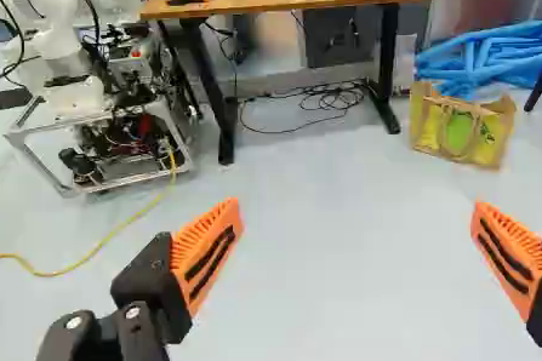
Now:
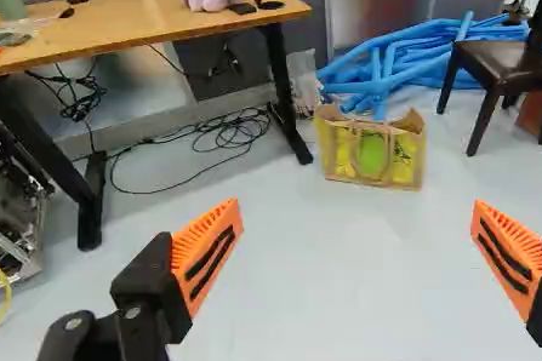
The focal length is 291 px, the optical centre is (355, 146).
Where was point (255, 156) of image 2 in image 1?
[350, 120]
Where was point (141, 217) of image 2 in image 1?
[261, 149]
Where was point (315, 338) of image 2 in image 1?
[391, 264]
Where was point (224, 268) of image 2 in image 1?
[322, 197]
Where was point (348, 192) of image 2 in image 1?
[428, 163]
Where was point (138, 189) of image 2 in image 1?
[259, 128]
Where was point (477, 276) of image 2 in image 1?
out of view
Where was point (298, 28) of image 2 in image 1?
[404, 15]
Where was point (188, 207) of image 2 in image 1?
[296, 149]
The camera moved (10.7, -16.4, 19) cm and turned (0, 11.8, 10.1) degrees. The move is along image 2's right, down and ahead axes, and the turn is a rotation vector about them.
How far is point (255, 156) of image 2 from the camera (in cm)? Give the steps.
Same point in image 1: (350, 120)
Lens distortion: small
Without the rotation = (350, 120) rotated by (0, -11.8, -10.1) degrees = (285, 126)
Disparity in x = 285 - 255 = 30 px
Pixels from centre = 285 - 355 = -70 px
Depth = (focal length × move right - pixels from centre × move ahead) / disparity = (291 × 10.7 - (-70) × 19) / 30 = (3113.7 - (-1330)) / 30 = 4443.7 / 30 = 148.1 cm
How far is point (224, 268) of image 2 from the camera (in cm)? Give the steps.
Same point in image 1: (322, 197)
Lens distortion: small
Without the rotation = (322, 197) rotated by (0, -11.8, -10.1) degrees = (269, 210)
Disparity in y = 210 - 268 = -58 px
Pixels from centre = 210 - 146 = 64 px
Depth = (focal length × move down - pixels from centre × move ahead) / disparity = (291 × (-16.4) - 64 × 19) / (-58) = (-4772.4 - 1216) / (-58) = -5988.4 / (-58) = 103.2 cm
